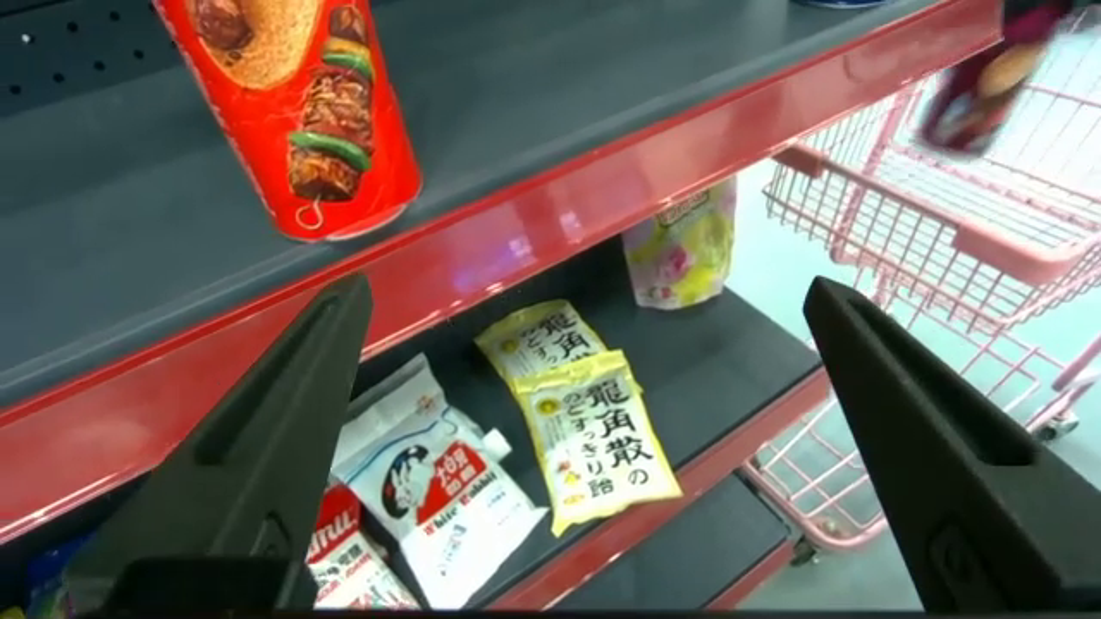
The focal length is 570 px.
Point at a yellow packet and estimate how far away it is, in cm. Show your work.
Location: (597, 447)
Opposite edges: (537, 457), (648, 420)
Apparent span = sqrt((648 - 537)**2 + (457 - 420)**2) = 117 px
Actual span ~ 12.5 cm
Depth = focal length * actual span / apparent span = 570 * 12.5 / 117 = 60.9 cm
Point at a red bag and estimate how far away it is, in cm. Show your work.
Location: (281, 54)
Opposite edges: (223, 128), (386, 78)
Apparent span = sqrt((386 - 223)**2 + (128 - 78)**2) = 170 px
Actual span ~ 5.9 cm
Depth = focal length * actual span / apparent span = 570 * 5.9 / 170 = 19.8 cm
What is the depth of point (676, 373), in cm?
68.3
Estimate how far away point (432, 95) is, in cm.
32.0
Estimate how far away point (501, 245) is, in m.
0.252
